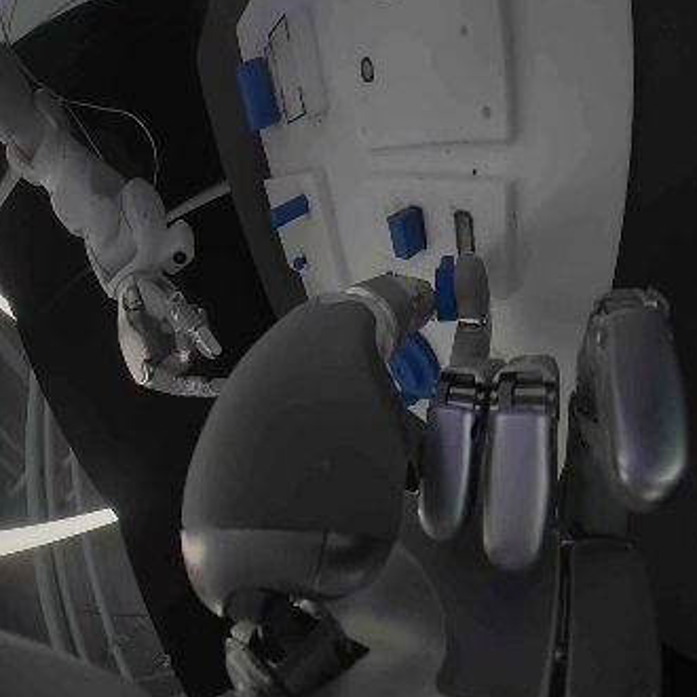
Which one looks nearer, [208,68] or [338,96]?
[338,96]

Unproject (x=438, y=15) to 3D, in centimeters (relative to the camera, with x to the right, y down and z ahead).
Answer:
(3.3, -12.0, 9.2)

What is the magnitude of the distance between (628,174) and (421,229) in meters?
0.115

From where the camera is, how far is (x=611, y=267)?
0.281ft

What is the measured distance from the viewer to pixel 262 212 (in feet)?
1.646

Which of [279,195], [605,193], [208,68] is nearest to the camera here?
[605,193]

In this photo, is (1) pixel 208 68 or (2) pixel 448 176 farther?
(1) pixel 208 68

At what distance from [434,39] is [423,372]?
0.196 metres

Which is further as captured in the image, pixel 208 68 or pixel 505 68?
pixel 208 68

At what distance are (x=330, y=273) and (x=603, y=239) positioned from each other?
0.851ft

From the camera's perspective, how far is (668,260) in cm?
6.6

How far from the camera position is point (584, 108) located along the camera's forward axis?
6.9 centimetres

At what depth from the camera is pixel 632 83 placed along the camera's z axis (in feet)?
0.162

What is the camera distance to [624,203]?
0.071 meters

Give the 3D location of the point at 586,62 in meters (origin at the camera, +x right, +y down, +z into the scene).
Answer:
(0.081, -0.084, 0.059)

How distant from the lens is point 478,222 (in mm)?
129

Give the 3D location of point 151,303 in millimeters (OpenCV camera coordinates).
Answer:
(-242, -40, 314)

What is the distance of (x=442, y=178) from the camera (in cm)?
13.7

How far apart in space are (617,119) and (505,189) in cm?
5.5

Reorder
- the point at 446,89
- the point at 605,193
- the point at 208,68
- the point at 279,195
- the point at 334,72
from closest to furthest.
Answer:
the point at 605,193 → the point at 446,89 → the point at 334,72 → the point at 279,195 → the point at 208,68

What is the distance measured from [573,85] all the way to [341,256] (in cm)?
24.1

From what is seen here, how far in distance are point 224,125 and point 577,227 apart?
2.093ft

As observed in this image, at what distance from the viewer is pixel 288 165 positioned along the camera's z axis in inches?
12.18
